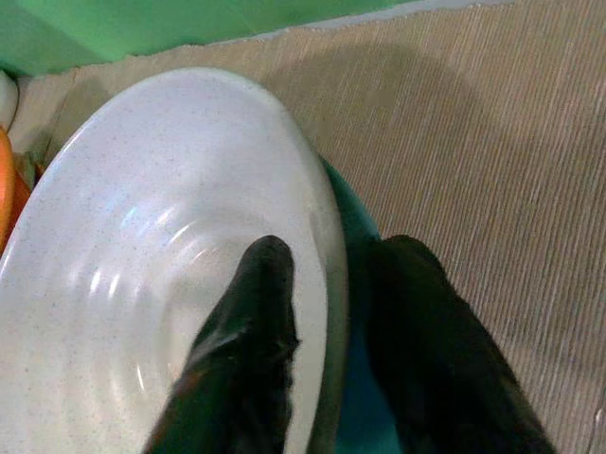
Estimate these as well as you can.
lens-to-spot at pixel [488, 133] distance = 0.13m
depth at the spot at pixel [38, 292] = 0.16m
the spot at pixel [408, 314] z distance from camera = 0.07m
